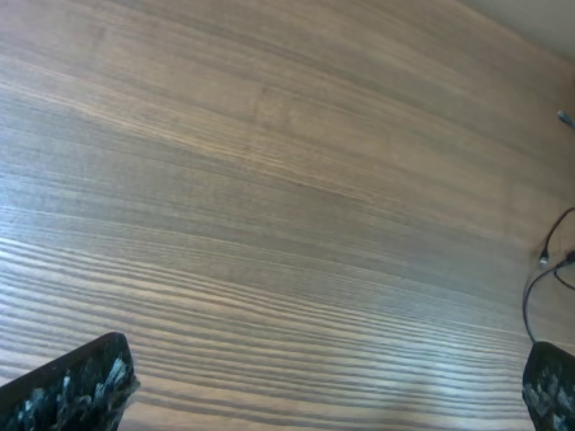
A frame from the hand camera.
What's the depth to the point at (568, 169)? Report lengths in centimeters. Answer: 61.5cm
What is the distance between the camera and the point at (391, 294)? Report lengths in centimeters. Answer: 45.6cm
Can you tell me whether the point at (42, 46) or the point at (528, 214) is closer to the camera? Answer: the point at (42, 46)
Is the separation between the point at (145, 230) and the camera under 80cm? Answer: yes
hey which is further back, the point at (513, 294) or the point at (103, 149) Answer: the point at (513, 294)
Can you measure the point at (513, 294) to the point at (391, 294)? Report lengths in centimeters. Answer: 19.1cm
